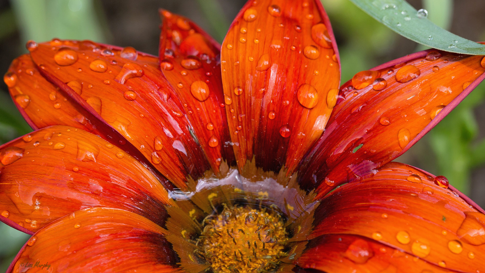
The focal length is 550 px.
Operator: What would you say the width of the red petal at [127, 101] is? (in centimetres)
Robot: 1.4cm
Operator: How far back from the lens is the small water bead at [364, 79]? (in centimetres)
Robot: 9.2cm
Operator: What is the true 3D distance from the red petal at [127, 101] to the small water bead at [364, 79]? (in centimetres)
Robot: 4.0cm
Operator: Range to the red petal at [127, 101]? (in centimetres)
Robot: 9.3cm
